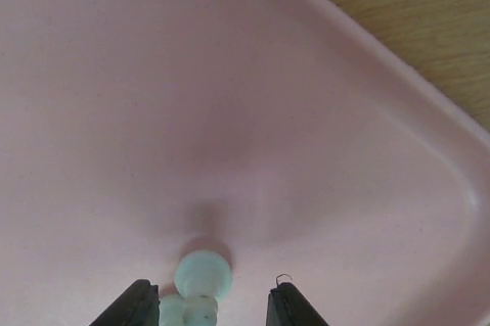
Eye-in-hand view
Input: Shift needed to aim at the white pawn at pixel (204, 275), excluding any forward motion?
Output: Left: 3 mm; up: 0 mm.
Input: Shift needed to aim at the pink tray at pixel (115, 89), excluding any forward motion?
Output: Left: 26 mm; up: 45 mm.
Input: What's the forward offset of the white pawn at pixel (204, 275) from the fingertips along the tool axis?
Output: 10 mm.
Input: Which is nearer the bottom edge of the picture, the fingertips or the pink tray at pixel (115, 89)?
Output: The fingertips.
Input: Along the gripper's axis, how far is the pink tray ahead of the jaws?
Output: 26 mm.
